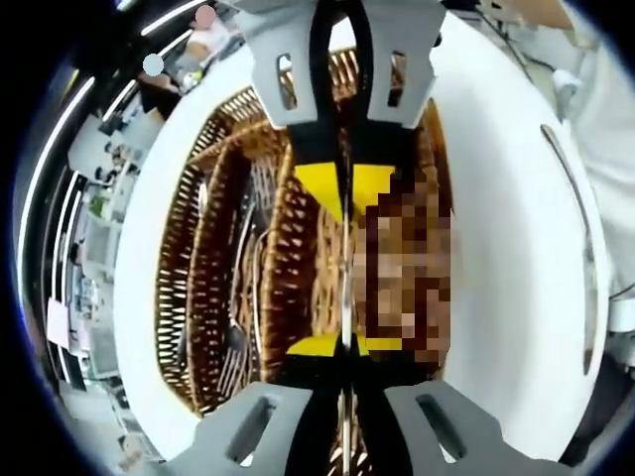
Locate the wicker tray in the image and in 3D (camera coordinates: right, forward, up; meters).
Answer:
(214, 289), at (-0.107, 0.161, -0.040)

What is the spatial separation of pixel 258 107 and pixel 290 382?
0.973 feet

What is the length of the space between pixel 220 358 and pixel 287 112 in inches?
7.83

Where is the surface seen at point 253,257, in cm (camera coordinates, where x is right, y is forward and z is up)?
(-7.0, 16.9, -1.1)

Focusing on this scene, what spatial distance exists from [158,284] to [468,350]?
29.1 centimetres

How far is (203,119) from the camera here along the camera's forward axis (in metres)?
0.341

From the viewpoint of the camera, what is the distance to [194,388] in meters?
0.119

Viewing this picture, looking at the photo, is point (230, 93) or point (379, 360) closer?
point (379, 360)

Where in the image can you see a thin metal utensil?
(345, 289)

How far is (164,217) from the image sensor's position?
291 millimetres

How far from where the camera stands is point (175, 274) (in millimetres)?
188

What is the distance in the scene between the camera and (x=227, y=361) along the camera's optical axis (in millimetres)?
153

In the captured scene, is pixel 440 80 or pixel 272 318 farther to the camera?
pixel 440 80

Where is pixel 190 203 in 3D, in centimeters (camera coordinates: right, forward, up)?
(-17.6, 20.6, 4.9)

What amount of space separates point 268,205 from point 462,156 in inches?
6.66

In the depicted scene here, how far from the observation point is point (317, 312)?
141 mm

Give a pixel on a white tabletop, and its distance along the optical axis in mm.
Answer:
(505, 247), 108 mm

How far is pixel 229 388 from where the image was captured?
0.472ft

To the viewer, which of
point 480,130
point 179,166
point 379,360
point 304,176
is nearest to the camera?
point 379,360

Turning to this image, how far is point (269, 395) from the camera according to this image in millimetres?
53
